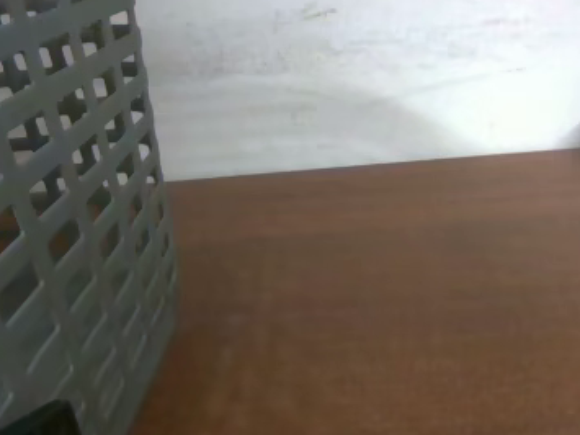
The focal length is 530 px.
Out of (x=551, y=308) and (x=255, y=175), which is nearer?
(x=551, y=308)

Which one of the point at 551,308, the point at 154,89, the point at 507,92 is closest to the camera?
the point at 551,308

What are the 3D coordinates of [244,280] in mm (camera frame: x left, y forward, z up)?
(36, 442, -52)

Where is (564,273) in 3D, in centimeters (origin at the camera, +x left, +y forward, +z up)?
(-20.9, 38.3, -4.3)

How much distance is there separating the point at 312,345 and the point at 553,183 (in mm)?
316

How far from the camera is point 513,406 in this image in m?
0.286

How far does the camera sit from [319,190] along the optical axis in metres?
0.577

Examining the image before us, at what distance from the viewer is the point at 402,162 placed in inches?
23.96

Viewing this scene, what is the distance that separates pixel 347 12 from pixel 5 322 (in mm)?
464

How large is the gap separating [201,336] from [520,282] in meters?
0.239

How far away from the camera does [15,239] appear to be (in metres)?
0.203

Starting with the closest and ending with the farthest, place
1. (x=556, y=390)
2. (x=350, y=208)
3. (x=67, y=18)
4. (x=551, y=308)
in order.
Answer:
(x=67, y=18), (x=556, y=390), (x=551, y=308), (x=350, y=208)

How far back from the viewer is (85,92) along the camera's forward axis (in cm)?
24.7

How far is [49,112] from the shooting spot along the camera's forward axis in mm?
218

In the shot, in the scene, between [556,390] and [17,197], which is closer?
[17,197]

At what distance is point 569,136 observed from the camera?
58.0 centimetres

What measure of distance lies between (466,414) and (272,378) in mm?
122

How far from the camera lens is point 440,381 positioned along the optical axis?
312mm

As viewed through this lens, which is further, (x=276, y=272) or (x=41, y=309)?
(x=276, y=272)

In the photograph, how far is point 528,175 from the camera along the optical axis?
53.7cm

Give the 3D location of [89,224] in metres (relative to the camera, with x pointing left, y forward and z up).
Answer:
(0.088, 0.246, -0.004)

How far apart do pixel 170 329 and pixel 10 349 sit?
19.0 centimetres

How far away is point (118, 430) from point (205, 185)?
36.7 cm
